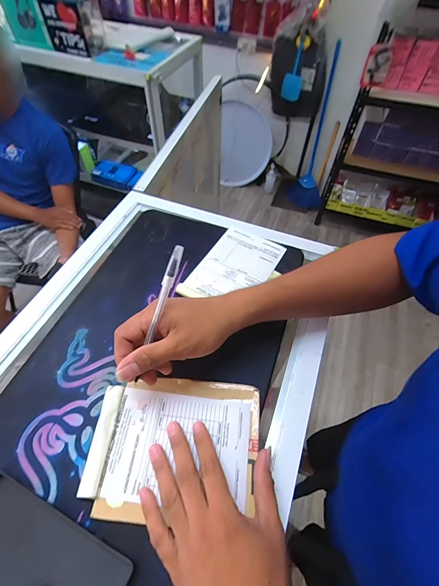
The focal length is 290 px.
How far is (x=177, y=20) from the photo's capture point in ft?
4.969

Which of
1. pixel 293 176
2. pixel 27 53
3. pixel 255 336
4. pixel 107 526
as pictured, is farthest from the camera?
pixel 293 176

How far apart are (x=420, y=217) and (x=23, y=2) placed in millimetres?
2027

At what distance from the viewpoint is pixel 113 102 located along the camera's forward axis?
135.0 cm

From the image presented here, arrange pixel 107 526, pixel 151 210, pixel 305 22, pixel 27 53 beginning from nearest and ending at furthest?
pixel 107 526
pixel 151 210
pixel 27 53
pixel 305 22

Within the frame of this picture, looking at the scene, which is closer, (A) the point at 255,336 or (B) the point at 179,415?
(B) the point at 179,415

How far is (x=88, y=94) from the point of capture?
1.342 metres

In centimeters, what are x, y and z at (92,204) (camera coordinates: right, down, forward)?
(-69.1, -47.9, 157.4)

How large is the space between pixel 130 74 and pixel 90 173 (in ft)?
1.719

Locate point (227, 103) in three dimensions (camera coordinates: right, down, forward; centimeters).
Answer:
(5.0, -116.9, 178.7)

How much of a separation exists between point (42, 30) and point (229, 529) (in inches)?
51.45

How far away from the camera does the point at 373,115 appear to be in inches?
58.02

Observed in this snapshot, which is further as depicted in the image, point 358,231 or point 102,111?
point 358,231

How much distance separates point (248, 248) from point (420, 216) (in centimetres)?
177.7

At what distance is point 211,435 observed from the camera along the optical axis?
0.314 metres

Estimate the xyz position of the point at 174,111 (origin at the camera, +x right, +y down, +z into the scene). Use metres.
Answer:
(-0.233, -0.943, 1.501)

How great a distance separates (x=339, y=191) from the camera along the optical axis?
1908mm

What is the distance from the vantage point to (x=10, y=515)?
274 mm

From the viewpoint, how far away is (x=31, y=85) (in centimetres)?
128.9

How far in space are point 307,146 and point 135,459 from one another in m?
2.090

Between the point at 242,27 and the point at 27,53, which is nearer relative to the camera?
the point at 27,53

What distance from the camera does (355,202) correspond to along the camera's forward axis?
181.5 centimetres

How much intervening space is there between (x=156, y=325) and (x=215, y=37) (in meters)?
1.857
